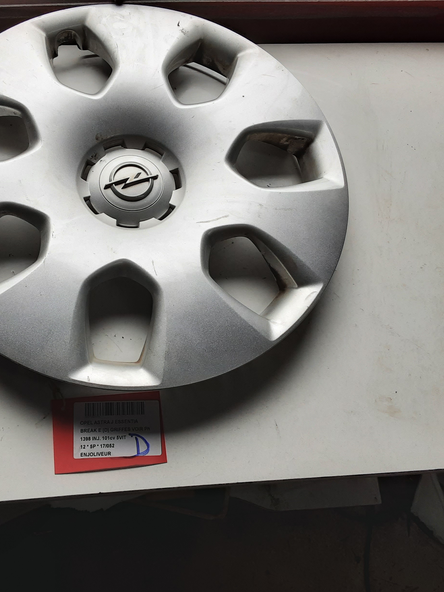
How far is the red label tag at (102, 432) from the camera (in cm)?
55.6
